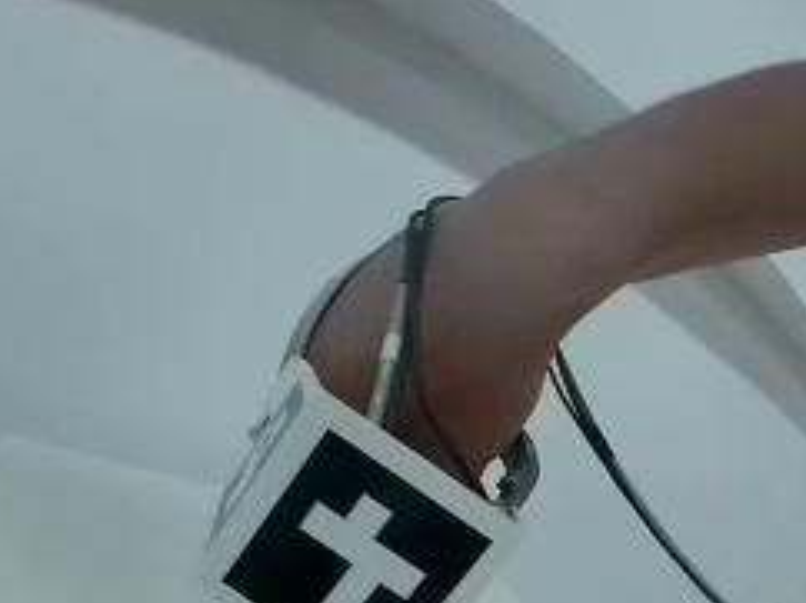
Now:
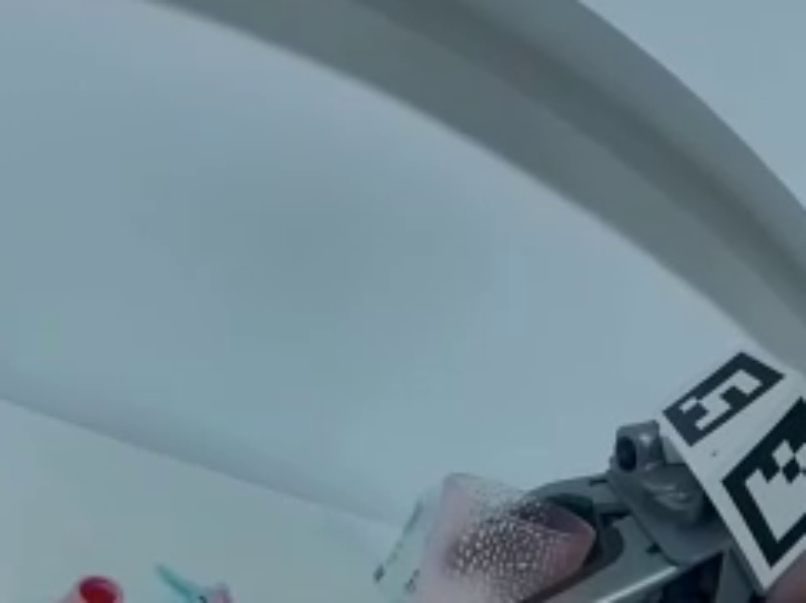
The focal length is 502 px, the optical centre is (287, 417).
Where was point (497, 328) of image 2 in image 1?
hidden
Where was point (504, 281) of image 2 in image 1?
hidden
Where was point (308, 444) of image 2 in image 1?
hidden
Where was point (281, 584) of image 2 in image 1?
out of view
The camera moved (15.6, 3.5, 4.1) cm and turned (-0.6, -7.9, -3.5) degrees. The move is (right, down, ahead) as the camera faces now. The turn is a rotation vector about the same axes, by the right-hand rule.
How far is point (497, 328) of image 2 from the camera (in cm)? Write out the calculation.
Same point in image 1: hidden, so can't triangulate
Depth by eye ≈ 70.9 cm
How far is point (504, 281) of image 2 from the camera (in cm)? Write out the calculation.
Same point in image 1: hidden, so can't triangulate
Depth by eye ≈ 68.4 cm
